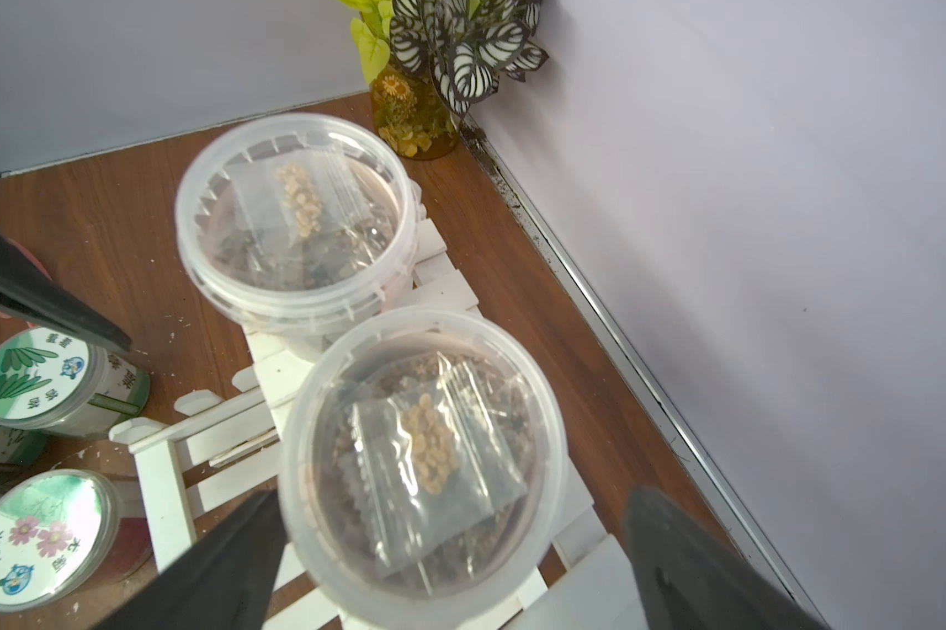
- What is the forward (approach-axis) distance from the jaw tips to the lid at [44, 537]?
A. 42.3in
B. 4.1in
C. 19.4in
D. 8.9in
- B.
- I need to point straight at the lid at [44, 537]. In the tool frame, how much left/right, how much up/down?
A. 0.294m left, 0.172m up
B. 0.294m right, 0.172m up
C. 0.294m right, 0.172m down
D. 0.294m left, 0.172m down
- D.
